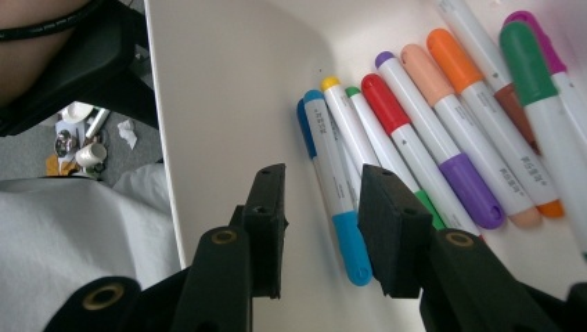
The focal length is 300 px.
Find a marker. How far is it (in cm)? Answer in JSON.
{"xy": [456, 64], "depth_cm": 18.7}
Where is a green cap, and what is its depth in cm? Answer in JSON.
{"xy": [521, 47], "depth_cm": 16.6}
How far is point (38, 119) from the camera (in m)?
0.379
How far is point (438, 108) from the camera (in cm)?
19.2
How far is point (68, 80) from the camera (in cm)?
32.7
